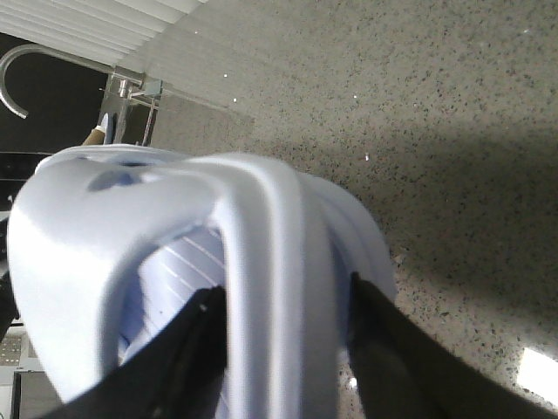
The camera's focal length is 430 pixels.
i need the depth for the spot at (554,372)
Answer:
23.0 cm
How far does the spot at (23,244) sit from the spot at (33,298)?
Answer:
2.1 cm
Looking from the camera, how much further away is the spot at (33,298) than the spot at (222,216)?
Answer:
4.6 cm
